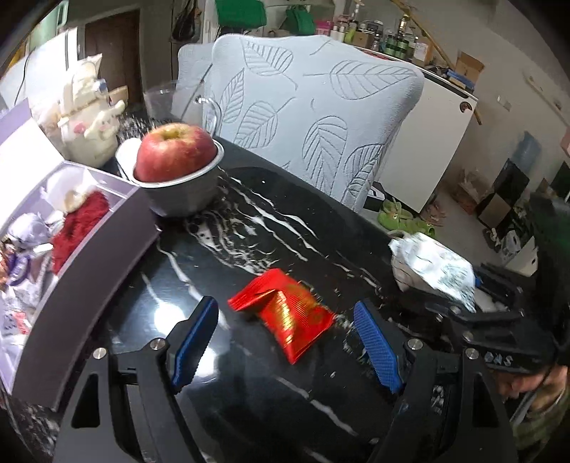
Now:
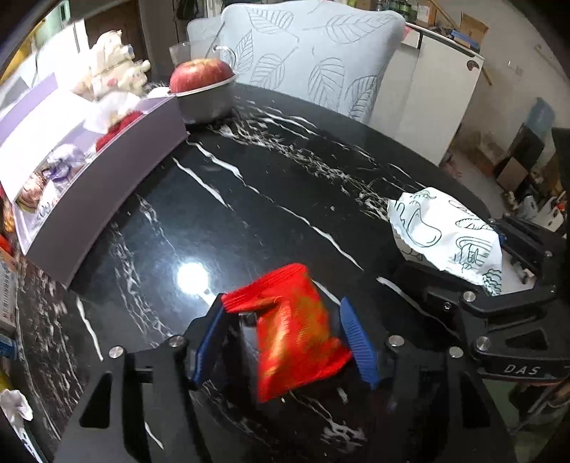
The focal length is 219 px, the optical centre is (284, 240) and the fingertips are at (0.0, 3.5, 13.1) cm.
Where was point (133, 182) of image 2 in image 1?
[101, 303]
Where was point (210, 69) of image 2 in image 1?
[184, 151]
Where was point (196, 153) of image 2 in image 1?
[169, 270]
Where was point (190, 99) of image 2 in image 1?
[159, 191]
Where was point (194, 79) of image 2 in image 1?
[163, 165]
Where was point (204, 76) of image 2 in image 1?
[176, 161]
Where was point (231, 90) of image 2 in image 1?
[212, 171]
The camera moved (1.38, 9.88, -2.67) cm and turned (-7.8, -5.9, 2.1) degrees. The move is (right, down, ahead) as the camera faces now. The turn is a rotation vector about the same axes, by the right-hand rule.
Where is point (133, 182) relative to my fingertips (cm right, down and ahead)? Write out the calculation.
In image 1: (101, 303)
Lens distortion: too large to triangulate
Estimated depth ≈ 17.6 cm
Right of the camera ≈ -15.1 cm
Down from the camera ≈ -5.8 cm
From the fingertips = (right, down, depth) - fingertips = (-15.1, -5.8, 17.6) - (0.0, 3.5, 13.1) = (-15.1, -9.3, 4.5) cm
Between the fingers? no
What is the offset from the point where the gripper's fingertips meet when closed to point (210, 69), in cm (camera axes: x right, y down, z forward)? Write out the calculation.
In image 1: (184, 151)
Lens distortion: too large to triangulate
Estimated depth ≈ 17.8 cm
Right of the camera ≈ -8.2 cm
Down from the camera ≈ -19.0 cm
From the fingertips = (right, down, depth) - fingertips = (-8.2, -19.0, 17.8) - (0.0, 3.5, 13.1) = (-8.2, -22.5, 4.7) cm
Between the fingers? no
